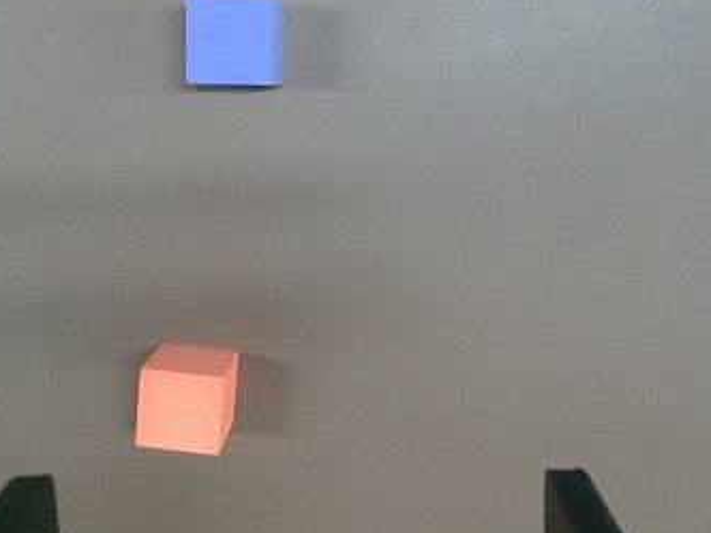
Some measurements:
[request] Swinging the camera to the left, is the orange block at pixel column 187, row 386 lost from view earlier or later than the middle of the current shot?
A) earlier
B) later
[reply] B
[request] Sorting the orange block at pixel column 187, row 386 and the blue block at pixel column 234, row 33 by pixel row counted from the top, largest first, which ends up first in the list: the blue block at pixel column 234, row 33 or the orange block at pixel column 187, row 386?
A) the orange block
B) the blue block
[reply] A
